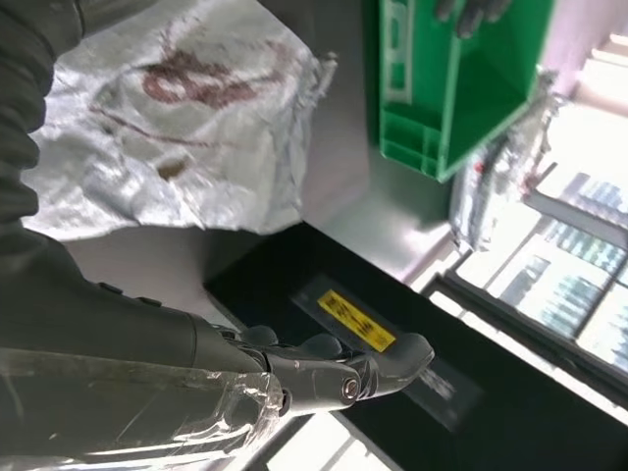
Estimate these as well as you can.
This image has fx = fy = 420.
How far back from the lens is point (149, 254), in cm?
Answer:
41.4 centimetres
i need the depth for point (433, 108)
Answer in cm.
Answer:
56.6 centimetres
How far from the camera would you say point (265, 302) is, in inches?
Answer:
18.1 inches
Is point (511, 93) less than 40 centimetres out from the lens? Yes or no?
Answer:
no
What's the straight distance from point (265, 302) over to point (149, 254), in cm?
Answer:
12.9 centimetres
